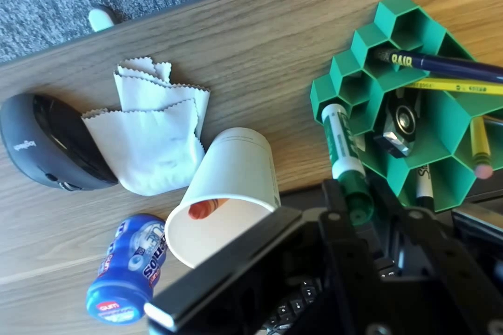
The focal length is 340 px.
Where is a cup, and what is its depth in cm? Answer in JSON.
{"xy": [234, 176], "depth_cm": 23.5}
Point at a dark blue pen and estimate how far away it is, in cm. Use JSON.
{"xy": [456, 68], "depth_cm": 19.2}
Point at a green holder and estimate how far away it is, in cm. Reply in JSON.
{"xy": [398, 24], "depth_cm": 23.7}
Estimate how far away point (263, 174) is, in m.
0.25
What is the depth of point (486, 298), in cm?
7.7
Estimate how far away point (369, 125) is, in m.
0.24
